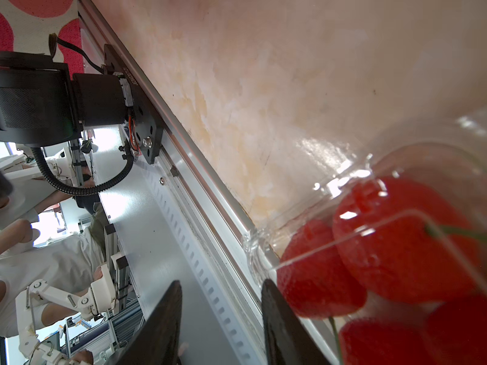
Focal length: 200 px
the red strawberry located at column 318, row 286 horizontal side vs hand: right
